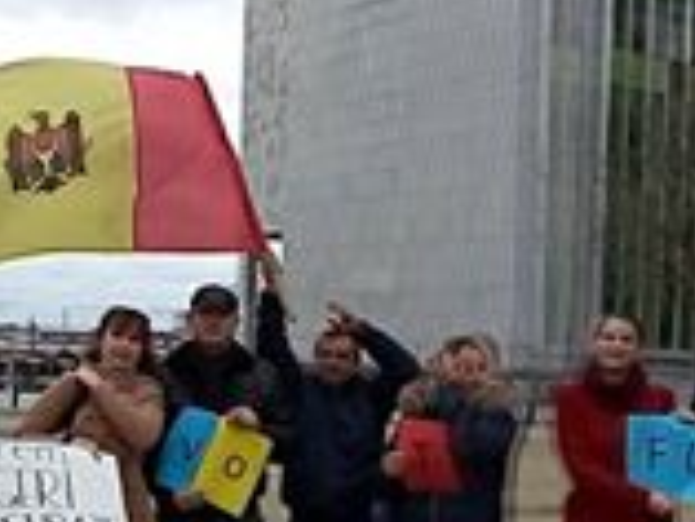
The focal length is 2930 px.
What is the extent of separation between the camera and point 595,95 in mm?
64373

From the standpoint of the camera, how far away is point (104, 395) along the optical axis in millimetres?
8990

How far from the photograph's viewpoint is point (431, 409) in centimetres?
952

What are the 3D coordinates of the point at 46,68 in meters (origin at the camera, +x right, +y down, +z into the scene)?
(-1.09, -0.71, 10.77)

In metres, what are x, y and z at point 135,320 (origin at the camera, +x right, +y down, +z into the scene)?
(-0.66, 0.19, 9.21)

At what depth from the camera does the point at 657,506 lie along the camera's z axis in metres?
9.33

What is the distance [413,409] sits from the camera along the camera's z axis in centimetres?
950

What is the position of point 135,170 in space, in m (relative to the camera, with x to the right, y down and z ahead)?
(-0.76, -0.33, 10.58)

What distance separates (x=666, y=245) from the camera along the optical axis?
59165 millimetres

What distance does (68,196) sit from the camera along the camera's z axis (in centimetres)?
1063

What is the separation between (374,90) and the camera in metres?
69.7

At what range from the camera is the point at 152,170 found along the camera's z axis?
10559 mm
